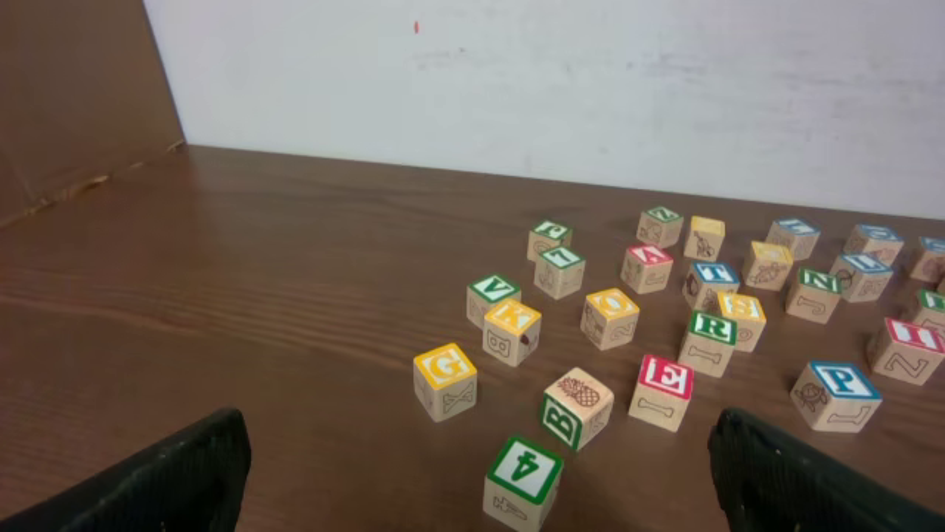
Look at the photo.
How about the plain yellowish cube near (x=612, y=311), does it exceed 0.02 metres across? yes
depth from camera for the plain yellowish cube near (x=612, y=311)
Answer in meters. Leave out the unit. 0.340
